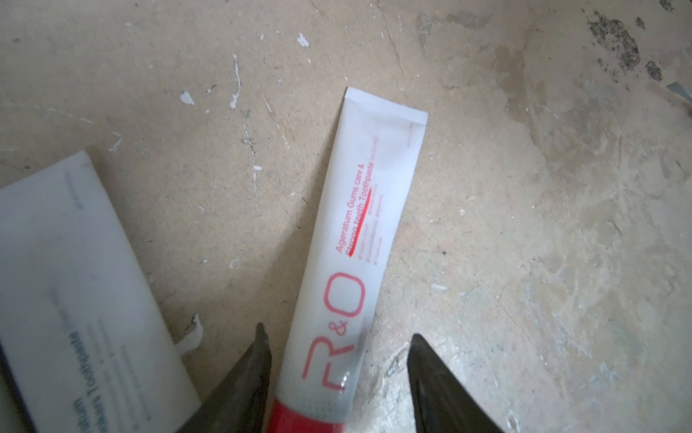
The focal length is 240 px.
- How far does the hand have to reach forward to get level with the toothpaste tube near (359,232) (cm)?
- Approx. 3.2 centimeters.
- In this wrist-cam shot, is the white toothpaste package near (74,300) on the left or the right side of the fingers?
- Left.
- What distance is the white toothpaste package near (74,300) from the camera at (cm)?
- Approx. 8.5 centimeters.
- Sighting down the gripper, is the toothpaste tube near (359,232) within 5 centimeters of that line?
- Yes.
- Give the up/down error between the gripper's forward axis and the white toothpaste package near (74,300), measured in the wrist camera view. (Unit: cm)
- 2.4 centimeters up.
